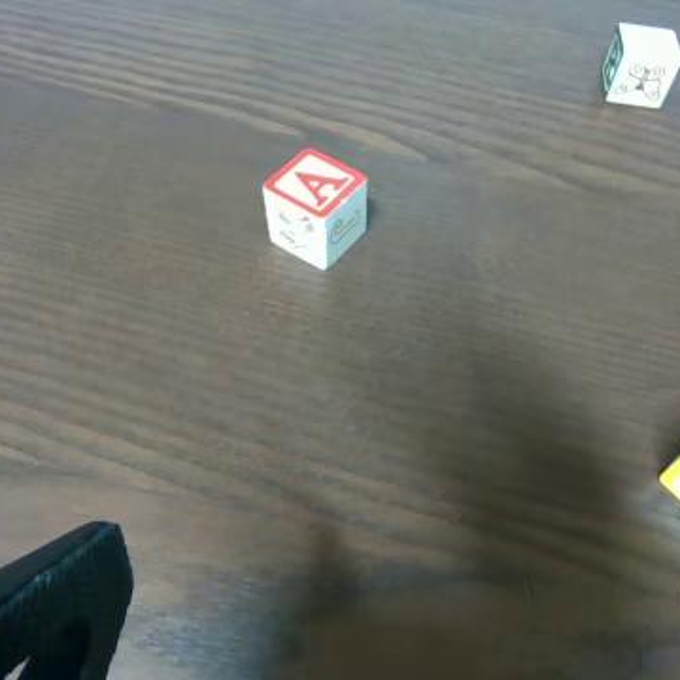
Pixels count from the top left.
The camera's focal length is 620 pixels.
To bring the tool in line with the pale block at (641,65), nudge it right.
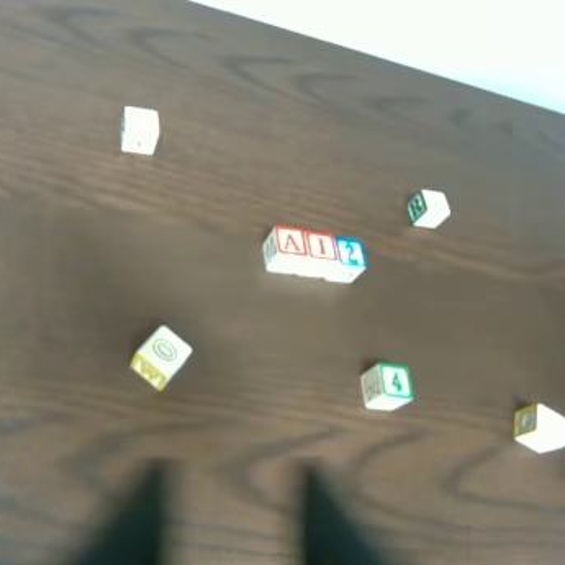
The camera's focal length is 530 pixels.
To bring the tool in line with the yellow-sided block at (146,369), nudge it left.
